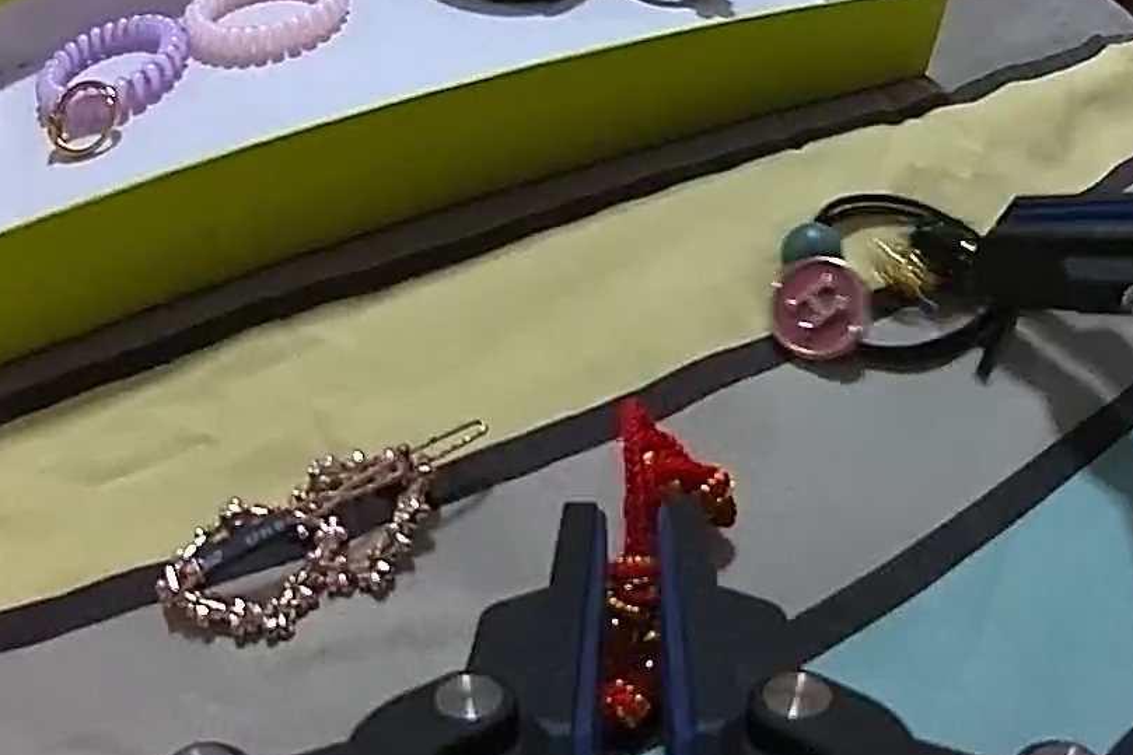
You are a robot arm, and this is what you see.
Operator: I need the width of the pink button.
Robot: Looks like 20 millimetres.
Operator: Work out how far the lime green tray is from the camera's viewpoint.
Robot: Looks like 136 millimetres.
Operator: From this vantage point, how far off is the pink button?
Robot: That's 167 millimetres.
